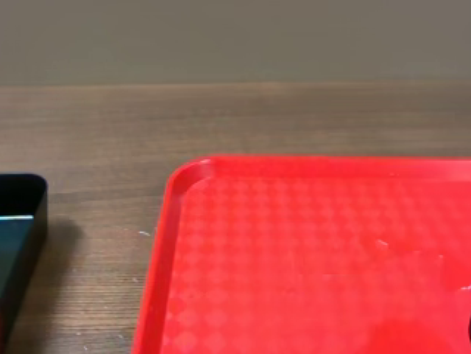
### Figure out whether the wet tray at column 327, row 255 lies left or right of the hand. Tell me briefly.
My answer: right.

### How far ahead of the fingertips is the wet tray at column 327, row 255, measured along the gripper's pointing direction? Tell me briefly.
Still 20.3 cm.

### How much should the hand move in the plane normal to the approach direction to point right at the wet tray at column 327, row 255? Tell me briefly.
You'd move 6.7 cm right and 15.5 cm down.

